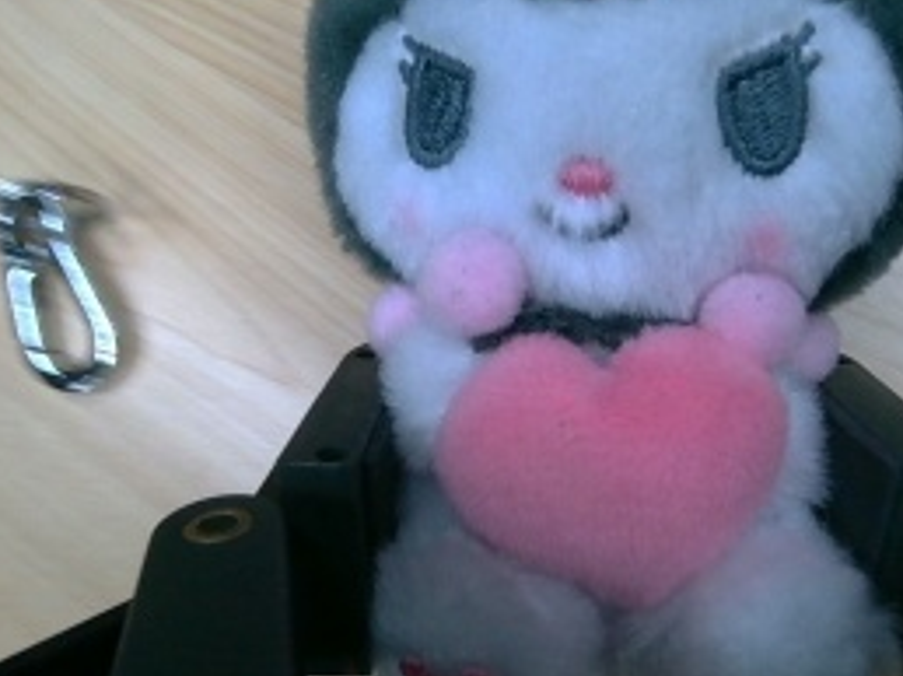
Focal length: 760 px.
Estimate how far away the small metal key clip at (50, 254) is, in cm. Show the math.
True size ≈ 5.1 cm
Edge pixels: (11, 180), (112, 369)
Size in pixels = √((112 - 11)² + (369 - 180)²) = 214 px
Distance = focal length · true size / size in pixels = 760 · 5.1 / 214 = 18.1 cm
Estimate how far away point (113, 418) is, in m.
0.17
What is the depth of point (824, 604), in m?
0.07
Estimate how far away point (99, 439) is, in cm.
17.5
